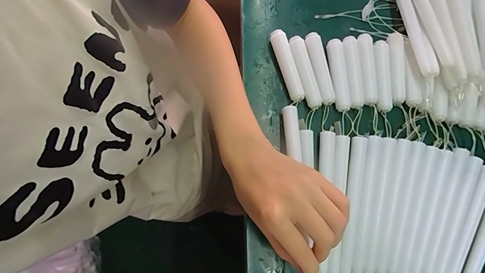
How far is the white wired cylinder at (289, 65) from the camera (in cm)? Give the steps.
Opposite edges: (275, 30), (299, 100)
Actual size ~ 9.1 cm
Size in pixels = sqrt((299 - 275)**2 + (100 - 30)**2) = 74 px
Focal length ~ 290 px
Distance = focal length * actual size / size in pixels = 290 * 9.1 / 74 = 35.7 cm
